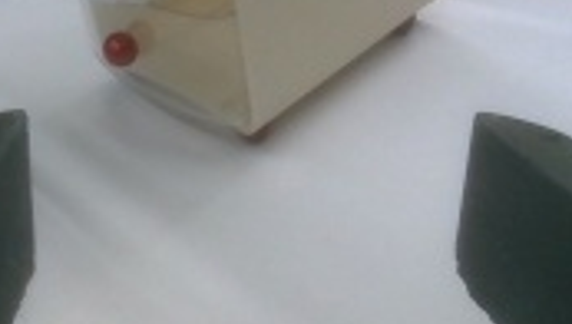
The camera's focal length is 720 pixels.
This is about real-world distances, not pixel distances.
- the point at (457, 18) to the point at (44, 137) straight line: 0.251 metres
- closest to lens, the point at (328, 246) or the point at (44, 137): The point at (328, 246)
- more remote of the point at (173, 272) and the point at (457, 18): The point at (457, 18)
